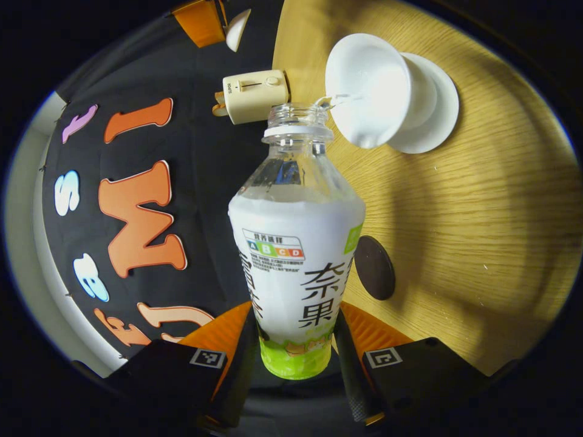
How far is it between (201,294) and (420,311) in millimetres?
542

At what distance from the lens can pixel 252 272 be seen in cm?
8.2

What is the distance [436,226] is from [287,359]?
0.16 m

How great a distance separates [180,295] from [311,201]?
23.42 inches

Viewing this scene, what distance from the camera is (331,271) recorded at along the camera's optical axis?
0.07 metres

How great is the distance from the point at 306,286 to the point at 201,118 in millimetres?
635

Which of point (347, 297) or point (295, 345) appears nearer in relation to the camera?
point (295, 345)

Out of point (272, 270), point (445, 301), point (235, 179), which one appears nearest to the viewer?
point (272, 270)

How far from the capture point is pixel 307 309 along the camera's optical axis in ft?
0.27

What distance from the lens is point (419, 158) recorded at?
12.0 centimetres

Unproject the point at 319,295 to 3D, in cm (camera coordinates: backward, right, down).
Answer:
(-7.9, 1.3, 3.9)

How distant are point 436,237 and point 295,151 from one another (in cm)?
13.0

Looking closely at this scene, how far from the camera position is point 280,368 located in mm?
104

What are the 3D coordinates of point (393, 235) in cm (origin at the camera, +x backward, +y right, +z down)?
(-18.4, 10.8, 2.0)

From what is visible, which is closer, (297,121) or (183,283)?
(297,121)

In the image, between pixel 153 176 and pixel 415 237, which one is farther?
pixel 153 176

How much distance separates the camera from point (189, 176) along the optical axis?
48.2 centimetres

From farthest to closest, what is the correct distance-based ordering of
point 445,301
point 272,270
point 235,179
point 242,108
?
point 235,179 > point 242,108 > point 445,301 > point 272,270

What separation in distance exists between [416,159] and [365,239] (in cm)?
15.0

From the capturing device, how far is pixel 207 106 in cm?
49.2

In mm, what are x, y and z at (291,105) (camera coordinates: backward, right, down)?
(-78, 0, -61)

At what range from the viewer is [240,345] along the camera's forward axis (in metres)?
0.08

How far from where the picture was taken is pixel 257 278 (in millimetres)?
81
